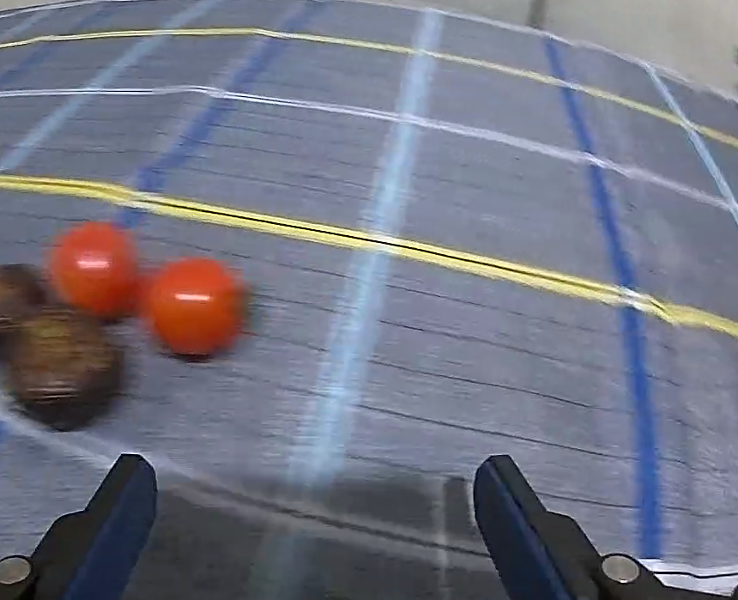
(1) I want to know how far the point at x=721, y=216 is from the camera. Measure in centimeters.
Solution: 25.4 cm
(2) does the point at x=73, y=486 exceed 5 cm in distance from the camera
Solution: Yes
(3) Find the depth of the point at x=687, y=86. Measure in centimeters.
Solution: 40.0 cm
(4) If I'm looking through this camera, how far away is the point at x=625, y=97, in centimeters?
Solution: 34.6 cm
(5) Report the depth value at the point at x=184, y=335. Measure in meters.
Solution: 0.150 m
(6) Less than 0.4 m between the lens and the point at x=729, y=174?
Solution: Yes
